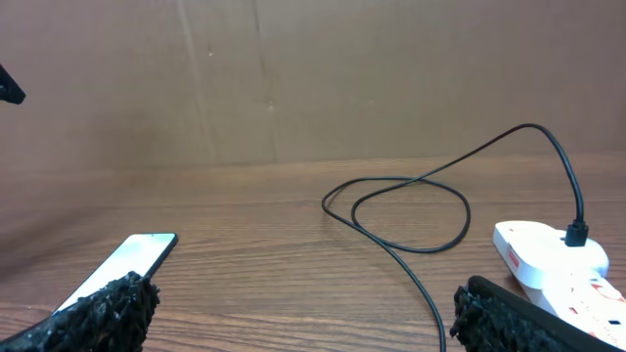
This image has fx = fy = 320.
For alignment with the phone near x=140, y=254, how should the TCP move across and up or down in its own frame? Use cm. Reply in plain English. You'd move 22.1 centimetres to the left and 19.2 centimetres down.
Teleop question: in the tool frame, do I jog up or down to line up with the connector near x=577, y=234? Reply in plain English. It's down.
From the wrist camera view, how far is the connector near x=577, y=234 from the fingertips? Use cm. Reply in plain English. Around 28.4 centimetres to the connector near x=577, y=234.
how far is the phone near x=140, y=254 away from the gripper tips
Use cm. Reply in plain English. It's 38.9 centimetres.
